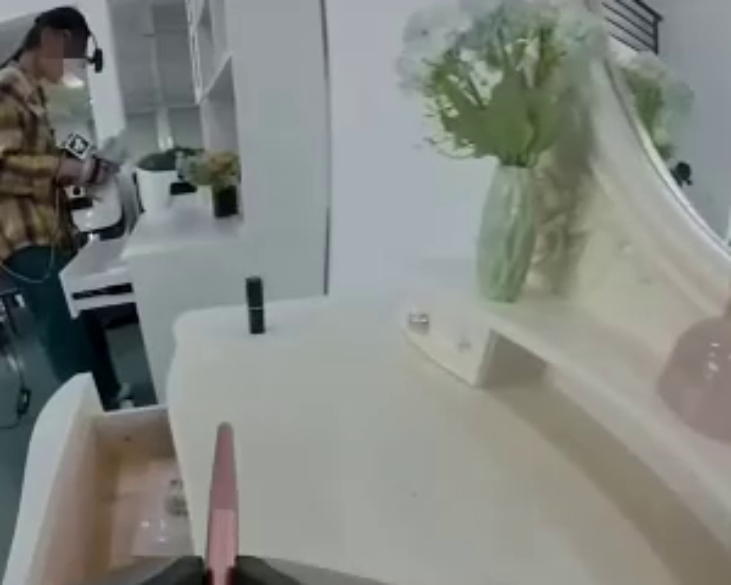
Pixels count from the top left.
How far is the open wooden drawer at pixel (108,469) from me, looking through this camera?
Around 34.5 centimetres.
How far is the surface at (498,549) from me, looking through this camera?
Around 21.9 centimetres.
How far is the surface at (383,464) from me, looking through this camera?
Around 28.0 centimetres.
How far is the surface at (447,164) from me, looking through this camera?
Around 62.7 centimetres.
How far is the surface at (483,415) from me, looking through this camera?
Around 35.5 centimetres.
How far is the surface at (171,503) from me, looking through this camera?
Around 32.8 centimetres.
